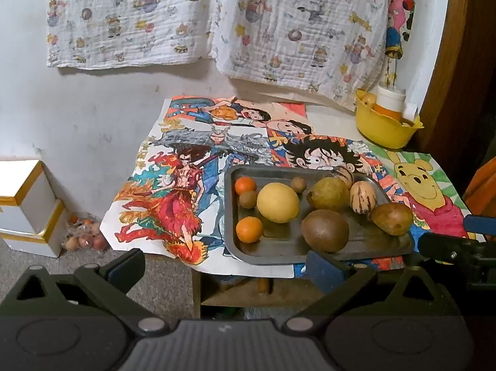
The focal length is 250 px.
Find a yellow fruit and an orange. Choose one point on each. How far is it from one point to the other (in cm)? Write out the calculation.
Yellow fruit: at (277, 198), depth ≈ 33.2 cm
Orange: at (248, 227), depth ≈ 30.8 cm
Difference in the image plane ≈ 5.3 cm
Depth difference = 33.2 - 30.8 = 2.4 cm
Total distance = sqrt(difference in the image plane^2 + depth difference^2) = sqrt(5.3^2 + 2.4^2) = 5.8 cm
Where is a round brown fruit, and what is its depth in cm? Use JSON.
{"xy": [324, 229], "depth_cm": 29.8}
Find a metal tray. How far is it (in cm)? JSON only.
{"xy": [282, 244], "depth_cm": 32.3}
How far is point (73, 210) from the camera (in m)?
1.009
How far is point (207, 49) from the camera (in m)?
0.575
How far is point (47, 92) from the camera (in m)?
0.642
